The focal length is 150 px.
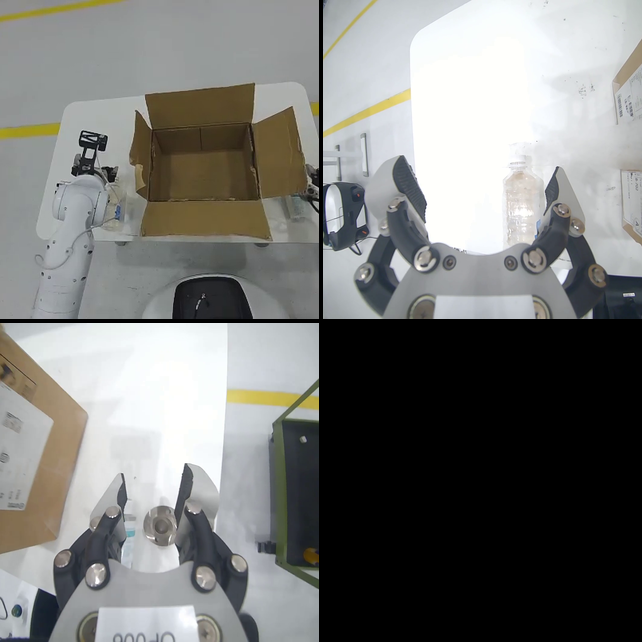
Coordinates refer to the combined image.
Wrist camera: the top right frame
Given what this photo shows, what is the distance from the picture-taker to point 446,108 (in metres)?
0.350

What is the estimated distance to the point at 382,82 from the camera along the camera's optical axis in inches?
55.41

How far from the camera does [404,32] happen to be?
1.279 metres

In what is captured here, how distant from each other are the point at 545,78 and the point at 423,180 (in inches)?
14.31

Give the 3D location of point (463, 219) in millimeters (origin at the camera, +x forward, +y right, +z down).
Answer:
(335, -44, 140)

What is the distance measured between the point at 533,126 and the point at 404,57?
156.1 centimetres

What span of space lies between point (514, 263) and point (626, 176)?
23.6cm

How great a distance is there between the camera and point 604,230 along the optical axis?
0.739ft

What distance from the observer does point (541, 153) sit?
0.869ft

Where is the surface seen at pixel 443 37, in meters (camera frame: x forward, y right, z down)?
(0.350, -0.098, -0.307)

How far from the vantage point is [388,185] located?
3.62 inches

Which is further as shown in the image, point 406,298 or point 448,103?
point 448,103

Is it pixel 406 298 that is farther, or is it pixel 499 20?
pixel 499 20

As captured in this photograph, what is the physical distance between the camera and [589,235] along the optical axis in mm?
234

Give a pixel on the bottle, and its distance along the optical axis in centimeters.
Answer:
[523, 204], 28.0 centimeters

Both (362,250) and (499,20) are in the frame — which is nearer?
(499,20)

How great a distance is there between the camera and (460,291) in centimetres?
5.0

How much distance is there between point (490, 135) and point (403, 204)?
0.241 metres
